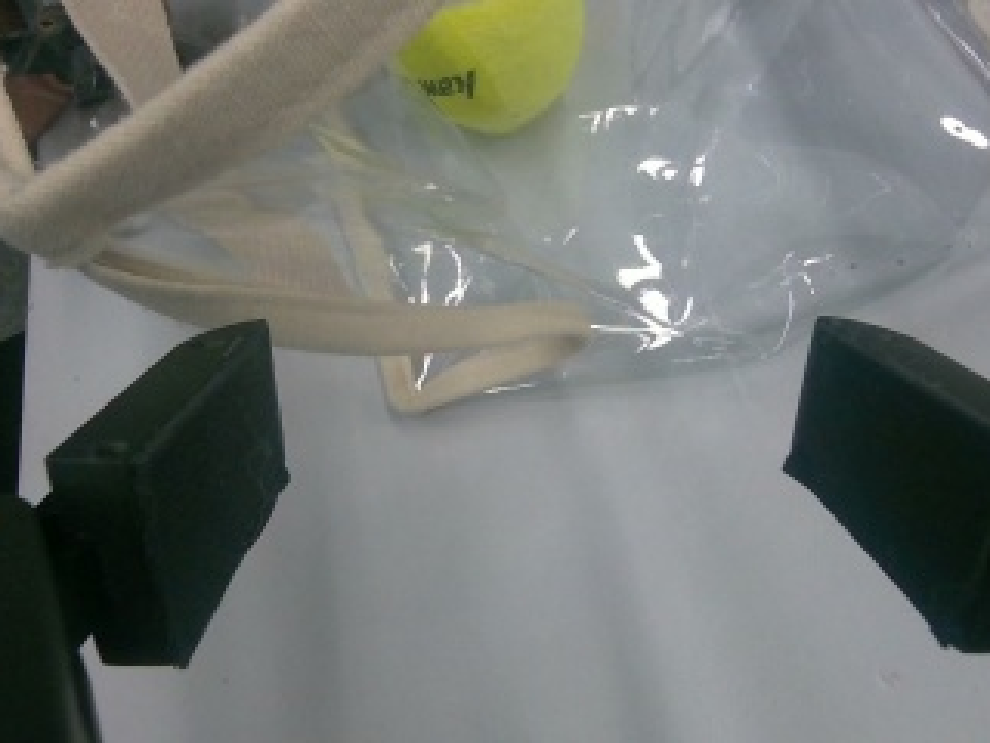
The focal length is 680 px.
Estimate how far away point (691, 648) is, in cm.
18.3
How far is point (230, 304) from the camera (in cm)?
8.6
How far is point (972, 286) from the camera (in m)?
0.21
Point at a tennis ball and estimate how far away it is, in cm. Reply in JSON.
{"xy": [490, 57], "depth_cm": 22.0}
